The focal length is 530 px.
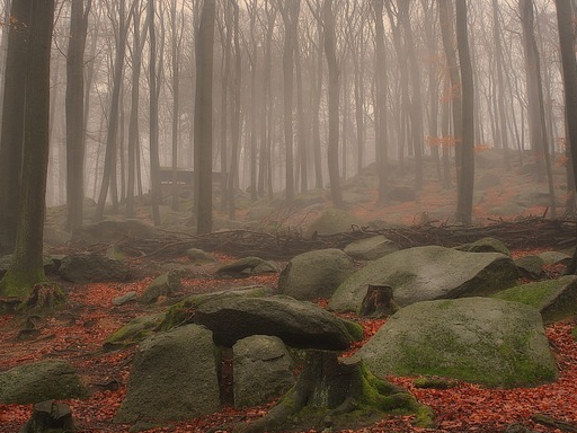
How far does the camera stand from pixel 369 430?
4.00 metres

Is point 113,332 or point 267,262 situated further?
point 267,262

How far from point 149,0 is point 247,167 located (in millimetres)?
30484

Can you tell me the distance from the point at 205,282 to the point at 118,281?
1980 mm

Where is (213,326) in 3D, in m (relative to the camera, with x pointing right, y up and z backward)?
(-0.84, -1.24, -5.93)

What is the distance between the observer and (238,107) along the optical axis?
24.5m

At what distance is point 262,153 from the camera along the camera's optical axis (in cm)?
3106

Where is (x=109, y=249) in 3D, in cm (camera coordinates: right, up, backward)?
(-477, -89, -1404)

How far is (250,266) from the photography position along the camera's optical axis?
11723 mm

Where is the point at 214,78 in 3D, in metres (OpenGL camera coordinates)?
(-4.56, 8.52, -32.58)

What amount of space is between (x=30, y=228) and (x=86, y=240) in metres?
7.17

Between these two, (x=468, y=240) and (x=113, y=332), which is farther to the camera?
(x=468, y=240)

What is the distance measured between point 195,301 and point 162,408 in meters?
2.05

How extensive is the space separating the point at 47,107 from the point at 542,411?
9068 millimetres

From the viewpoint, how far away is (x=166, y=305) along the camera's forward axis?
943 cm

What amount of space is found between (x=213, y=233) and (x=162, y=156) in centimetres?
5008

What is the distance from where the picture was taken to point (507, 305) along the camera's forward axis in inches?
240

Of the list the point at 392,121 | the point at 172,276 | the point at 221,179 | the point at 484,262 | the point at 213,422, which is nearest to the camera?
the point at 213,422

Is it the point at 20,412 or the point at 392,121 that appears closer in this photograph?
the point at 20,412

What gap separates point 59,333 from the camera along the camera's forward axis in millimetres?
8233

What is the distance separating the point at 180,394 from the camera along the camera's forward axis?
5.05 m

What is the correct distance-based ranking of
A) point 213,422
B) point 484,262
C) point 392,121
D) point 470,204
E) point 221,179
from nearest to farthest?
1. point 213,422
2. point 484,262
3. point 470,204
4. point 221,179
5. point 392,121

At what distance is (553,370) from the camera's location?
525 cm
